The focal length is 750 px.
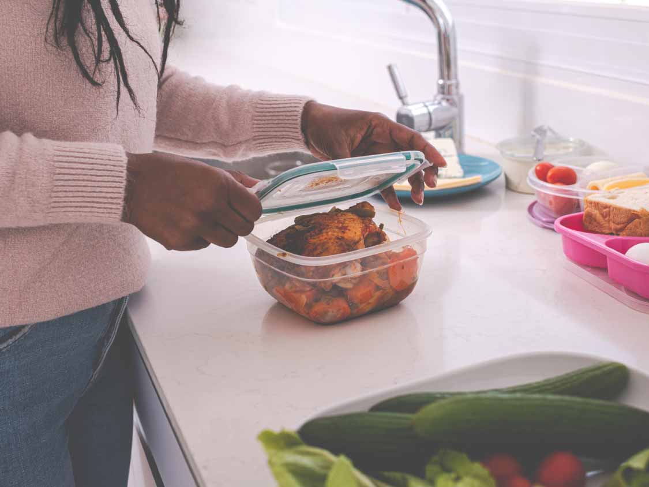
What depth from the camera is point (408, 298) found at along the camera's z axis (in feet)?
3.22

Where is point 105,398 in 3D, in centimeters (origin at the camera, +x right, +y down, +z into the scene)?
(-31, 22, 107)

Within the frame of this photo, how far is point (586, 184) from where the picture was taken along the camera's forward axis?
120 cm

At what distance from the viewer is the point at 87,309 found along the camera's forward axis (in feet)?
3.00

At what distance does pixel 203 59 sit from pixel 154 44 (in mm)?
2315

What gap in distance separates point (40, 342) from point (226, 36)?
2.57 meters

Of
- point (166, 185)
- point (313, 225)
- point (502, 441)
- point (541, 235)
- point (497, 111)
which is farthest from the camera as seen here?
point (497, 111)

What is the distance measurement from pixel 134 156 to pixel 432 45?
134 centimetres

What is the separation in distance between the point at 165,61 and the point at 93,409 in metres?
0.50

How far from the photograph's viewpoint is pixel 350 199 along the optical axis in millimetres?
1002

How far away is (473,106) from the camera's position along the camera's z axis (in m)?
1.80

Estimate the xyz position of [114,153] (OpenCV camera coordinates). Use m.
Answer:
(-0.22, -0.09, 0.78)

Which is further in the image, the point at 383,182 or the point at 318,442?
the point at 383,182

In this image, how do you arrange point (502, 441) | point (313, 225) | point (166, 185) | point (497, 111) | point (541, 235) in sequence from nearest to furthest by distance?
point (502, 441) → point (166, 185) → point (313, 225) → point (541, 235) → point (497, 111)

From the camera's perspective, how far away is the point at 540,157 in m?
1.38

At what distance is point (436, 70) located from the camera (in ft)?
6.37

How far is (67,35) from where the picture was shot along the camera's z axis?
832mm

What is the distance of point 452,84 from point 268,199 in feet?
2.89

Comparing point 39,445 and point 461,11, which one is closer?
point 39,445

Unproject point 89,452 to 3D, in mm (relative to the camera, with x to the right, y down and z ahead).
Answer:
(-344, 306, 1105)

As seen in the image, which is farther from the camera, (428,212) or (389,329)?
(428,212)

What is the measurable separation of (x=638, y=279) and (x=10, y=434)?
763 mm

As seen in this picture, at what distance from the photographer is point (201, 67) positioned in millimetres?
3092
